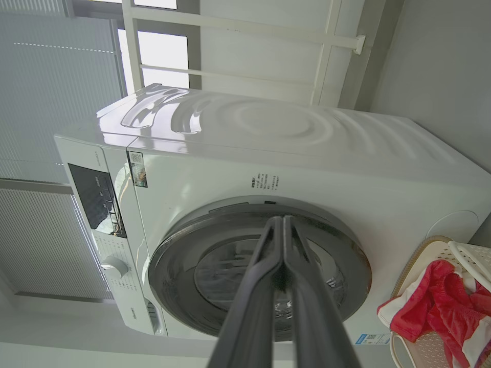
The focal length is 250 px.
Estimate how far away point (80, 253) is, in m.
1.77
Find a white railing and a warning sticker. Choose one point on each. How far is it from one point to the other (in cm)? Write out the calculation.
White railing: at (135, 13), depth ~ 96.0 cm
Warning sticker: at (265, 180), depth ~ 42.6 cm
Gap across the image ~ 83.4 cm
Depth gap = 96.0 - 42.6 = 53.4 cm
Distance = sqrt(gap across the image**2 + depth gap**2) = sqrt(83.4**2 + 53.4**2) = 99.0 cm
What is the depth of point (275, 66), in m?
1.14
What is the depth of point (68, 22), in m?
1.11
